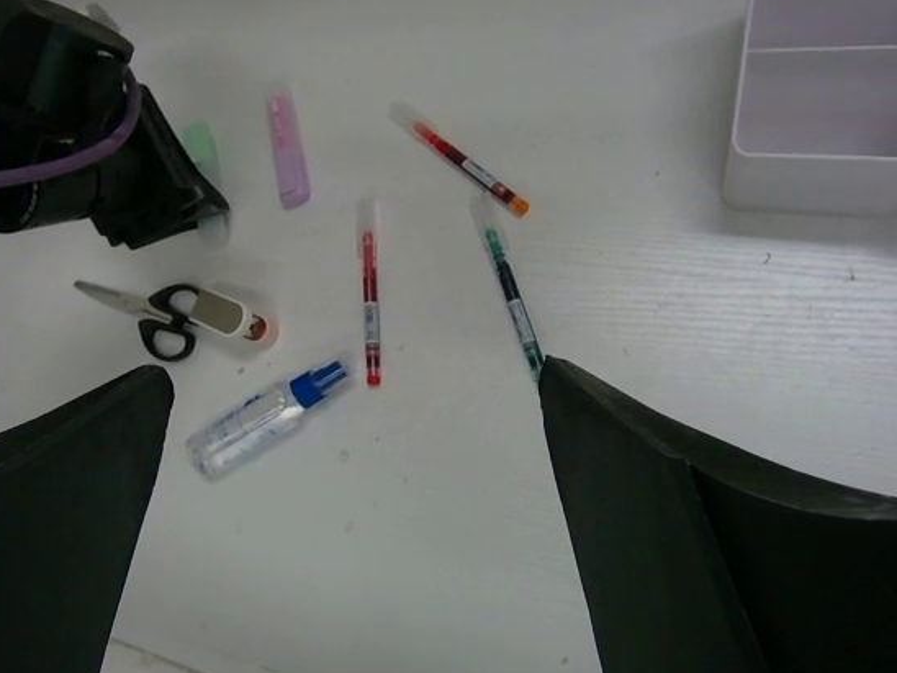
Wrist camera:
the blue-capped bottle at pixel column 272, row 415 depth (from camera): 44.3 cm
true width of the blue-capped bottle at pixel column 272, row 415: 3.7 cm
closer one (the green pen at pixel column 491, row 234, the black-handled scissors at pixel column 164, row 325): the green pen
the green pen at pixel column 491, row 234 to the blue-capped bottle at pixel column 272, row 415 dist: 19.4 cm
